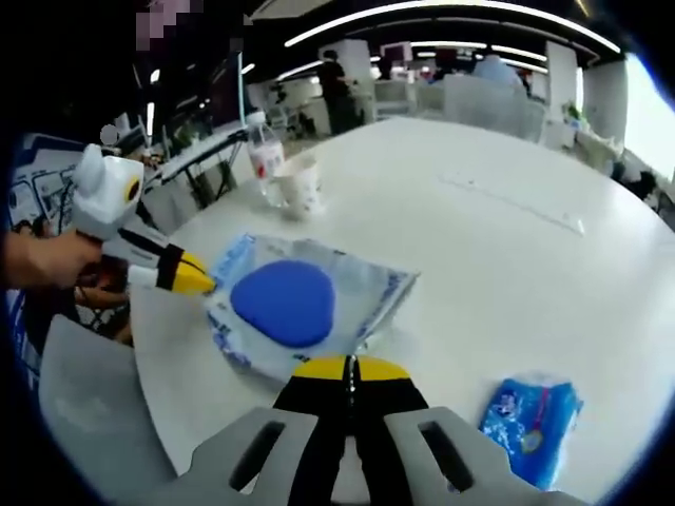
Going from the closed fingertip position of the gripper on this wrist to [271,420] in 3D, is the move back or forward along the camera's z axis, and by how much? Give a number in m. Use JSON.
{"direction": "back", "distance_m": 0.073}

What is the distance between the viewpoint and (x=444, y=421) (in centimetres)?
5.2

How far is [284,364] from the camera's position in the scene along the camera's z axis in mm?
134

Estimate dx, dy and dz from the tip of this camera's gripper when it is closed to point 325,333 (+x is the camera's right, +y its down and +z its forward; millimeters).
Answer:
(-26, -4, 15)

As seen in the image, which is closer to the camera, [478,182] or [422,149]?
[478,182]

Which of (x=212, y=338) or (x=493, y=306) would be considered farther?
(x=212, y=338)

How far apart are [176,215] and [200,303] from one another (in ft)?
5.469

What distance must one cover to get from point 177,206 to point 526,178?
2010 millimetres

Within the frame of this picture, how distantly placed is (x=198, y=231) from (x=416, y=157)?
0.511 metres

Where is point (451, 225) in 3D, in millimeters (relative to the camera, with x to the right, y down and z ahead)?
(141, -43, 277)

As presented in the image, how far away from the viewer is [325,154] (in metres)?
0.576

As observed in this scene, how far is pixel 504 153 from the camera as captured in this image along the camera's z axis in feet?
1.490

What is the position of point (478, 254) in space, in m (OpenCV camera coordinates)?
(0.154, -0.003, 0.232)

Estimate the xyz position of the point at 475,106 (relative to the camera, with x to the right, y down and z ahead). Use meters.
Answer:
(0.638, -0.748, 0.792)

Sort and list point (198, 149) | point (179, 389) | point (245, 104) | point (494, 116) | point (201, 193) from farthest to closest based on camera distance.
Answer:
point (201, 193) > point (494, 116) > point (198, 149) > point (245, 104) > point (179, 389)

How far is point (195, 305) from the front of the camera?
249mm

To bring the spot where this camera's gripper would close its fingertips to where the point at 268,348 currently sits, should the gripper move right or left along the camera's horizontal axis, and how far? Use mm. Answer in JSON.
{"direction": "left", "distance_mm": 68}

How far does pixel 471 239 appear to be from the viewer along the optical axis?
0.823ft

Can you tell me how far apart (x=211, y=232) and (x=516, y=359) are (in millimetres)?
500

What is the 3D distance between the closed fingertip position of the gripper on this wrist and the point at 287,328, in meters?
0.058

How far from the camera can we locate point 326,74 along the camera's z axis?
2532 mm

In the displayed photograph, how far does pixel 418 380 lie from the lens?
0.152 meters

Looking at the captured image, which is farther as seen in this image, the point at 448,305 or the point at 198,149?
the point at 198,149

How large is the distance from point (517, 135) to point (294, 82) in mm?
4947

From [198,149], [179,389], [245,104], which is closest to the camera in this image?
[179,389]

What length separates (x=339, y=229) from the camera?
308 millimetres

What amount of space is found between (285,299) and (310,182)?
7.62 inches
